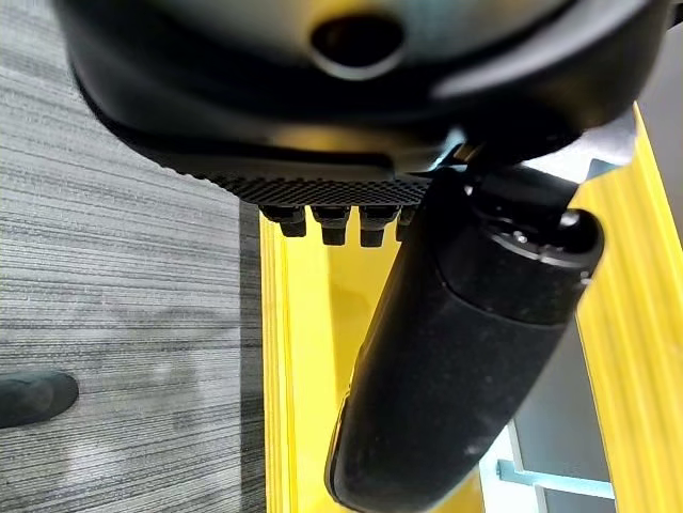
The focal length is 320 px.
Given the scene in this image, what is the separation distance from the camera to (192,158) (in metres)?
0.059

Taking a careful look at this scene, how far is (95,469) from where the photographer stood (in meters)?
0.428

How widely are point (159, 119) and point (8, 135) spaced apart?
2.090 ft

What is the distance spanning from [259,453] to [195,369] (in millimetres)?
186

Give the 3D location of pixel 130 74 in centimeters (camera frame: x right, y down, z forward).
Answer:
(-3.3, -2.8, 4.6)

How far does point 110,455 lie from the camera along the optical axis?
44.0 centimetres

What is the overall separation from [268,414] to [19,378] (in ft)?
1.027

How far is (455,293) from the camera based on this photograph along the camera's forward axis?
0.207ft

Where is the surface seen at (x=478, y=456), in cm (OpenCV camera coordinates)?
(2.9, 4.5, 7.8)

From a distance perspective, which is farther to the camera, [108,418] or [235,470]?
[235,470]

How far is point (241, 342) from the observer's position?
576mm

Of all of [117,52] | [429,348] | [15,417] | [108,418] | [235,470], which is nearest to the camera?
[117,52]

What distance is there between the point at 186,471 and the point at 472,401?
57.5 centimetres

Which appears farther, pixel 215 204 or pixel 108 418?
pixel 215 204

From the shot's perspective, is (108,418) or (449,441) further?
(108,418)

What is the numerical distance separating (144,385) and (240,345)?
0.149 meters

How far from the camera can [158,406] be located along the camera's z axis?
1.585 ft

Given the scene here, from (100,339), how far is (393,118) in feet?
1.859

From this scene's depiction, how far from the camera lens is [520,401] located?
71mm

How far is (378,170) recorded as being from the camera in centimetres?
6.3

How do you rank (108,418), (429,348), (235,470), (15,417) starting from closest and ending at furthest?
(429,348)
(15,417)
(108,418)
(235,470)

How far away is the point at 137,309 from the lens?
0.492m

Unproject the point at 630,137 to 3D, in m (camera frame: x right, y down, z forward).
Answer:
(0.049, -0.024, 0.058)
